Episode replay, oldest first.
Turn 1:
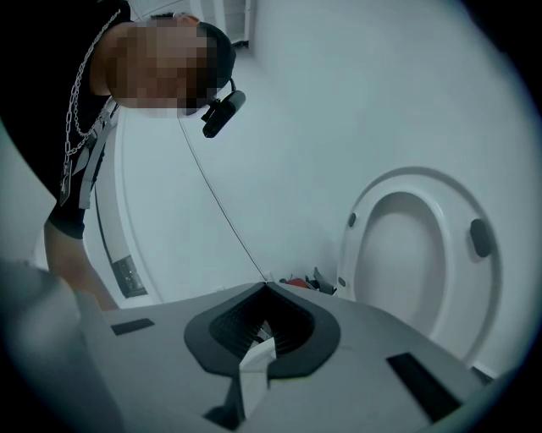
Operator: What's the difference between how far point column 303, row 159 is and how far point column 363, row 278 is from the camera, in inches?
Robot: 21.9 in
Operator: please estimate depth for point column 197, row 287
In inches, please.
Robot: 30.2 in
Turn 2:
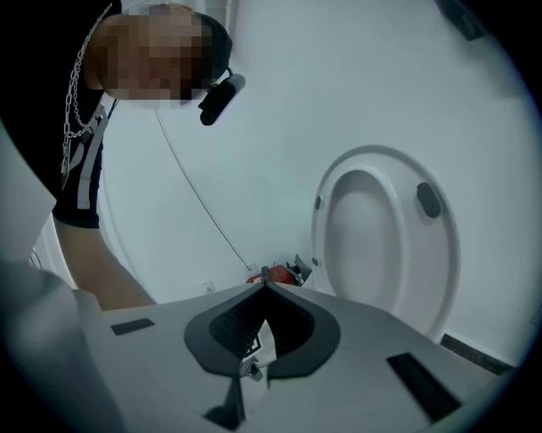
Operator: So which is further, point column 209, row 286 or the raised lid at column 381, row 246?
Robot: point column 209, row 286
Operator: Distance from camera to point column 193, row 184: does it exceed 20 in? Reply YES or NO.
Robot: YES
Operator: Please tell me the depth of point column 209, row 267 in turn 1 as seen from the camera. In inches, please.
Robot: 30.4 in
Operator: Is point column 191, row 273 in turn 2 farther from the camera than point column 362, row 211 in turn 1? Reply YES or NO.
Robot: YES
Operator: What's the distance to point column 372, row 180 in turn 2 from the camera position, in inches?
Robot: 6.6 in
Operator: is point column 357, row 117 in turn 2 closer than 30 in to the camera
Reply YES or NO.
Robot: YES
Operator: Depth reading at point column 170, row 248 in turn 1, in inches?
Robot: 29.2 in
